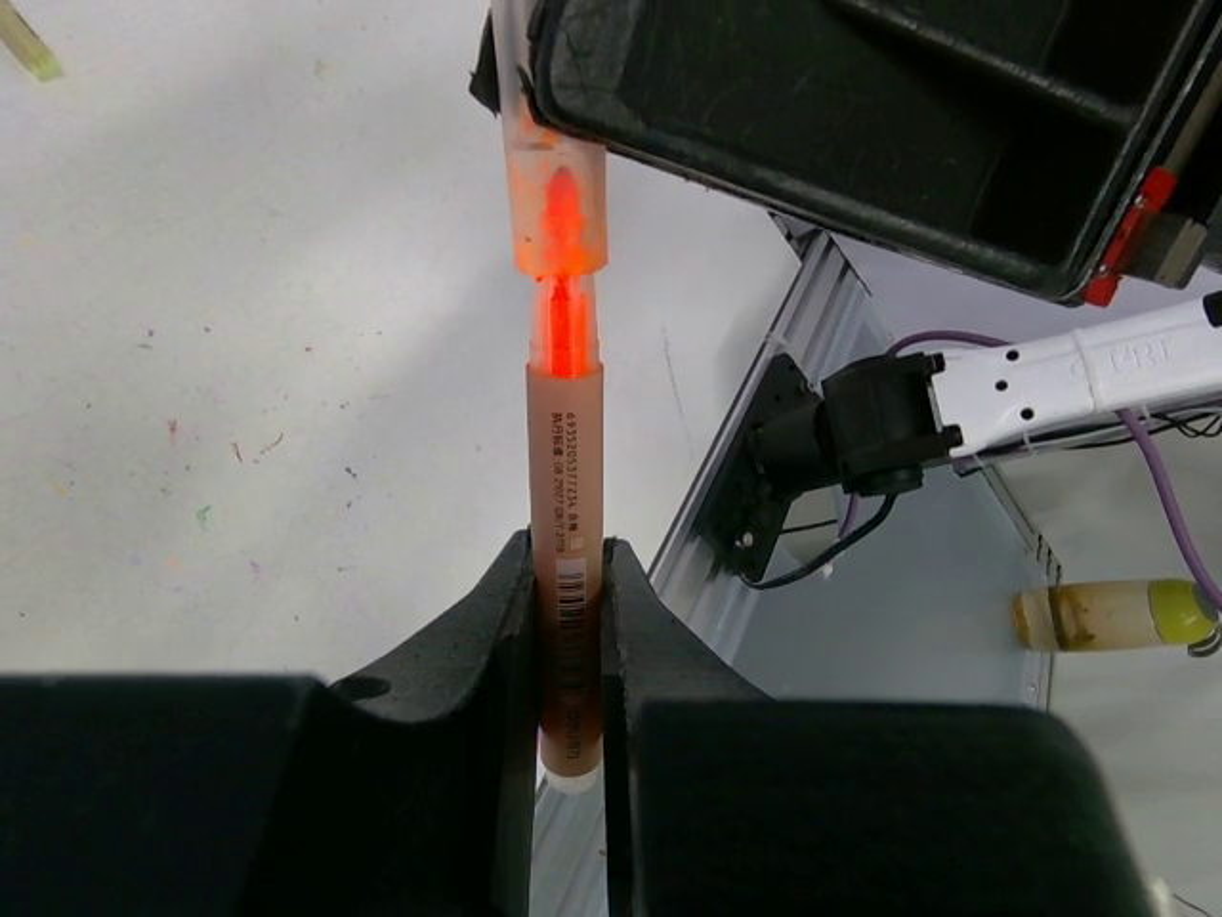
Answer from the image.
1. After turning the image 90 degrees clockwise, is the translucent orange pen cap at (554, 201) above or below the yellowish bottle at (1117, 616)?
Above.
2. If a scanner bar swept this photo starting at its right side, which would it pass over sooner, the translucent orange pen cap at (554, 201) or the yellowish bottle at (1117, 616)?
The yellowish bottle.
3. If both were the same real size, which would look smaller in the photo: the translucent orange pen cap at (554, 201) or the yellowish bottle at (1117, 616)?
The yellowish bottle.
